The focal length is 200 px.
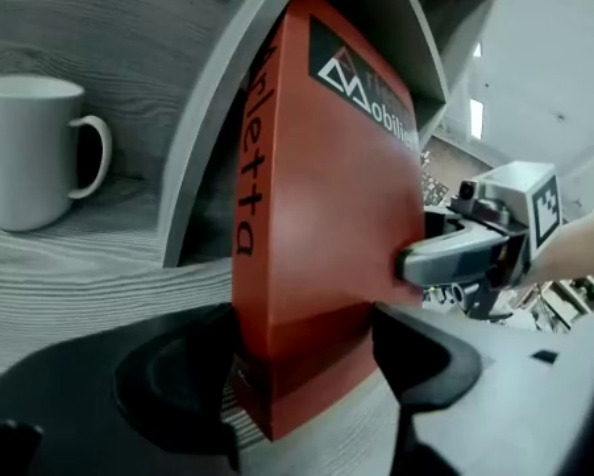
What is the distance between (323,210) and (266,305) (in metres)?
0.040

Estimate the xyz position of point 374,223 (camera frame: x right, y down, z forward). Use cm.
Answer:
(4.0, -0.7, 9.8)

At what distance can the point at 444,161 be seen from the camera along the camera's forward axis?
382.3 centimetres

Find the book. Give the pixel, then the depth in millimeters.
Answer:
[322, 238], 76 millimeters

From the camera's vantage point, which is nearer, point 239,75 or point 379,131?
point 239,75

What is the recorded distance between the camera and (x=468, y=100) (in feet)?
6.726

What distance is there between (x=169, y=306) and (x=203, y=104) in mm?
126

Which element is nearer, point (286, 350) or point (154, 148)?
point (286, 350)

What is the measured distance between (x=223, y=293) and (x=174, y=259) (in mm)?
45

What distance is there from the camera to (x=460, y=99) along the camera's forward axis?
2172mm

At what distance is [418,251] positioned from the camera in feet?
0.393

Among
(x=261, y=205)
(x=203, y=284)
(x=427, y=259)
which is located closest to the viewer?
(x=261, y=205)

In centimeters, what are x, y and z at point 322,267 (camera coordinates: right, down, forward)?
(1.0, 1.1, 7.8)

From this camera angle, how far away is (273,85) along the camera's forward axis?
0.063 metres

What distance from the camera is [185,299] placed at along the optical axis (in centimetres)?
13.1

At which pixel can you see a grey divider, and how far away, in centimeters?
[217,107], 8.2 centimeters

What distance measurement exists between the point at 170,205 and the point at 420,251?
0.540 ft

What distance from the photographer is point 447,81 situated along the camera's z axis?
0.616 ft

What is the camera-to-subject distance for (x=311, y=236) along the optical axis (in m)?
0.073

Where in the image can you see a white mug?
[29, 150]
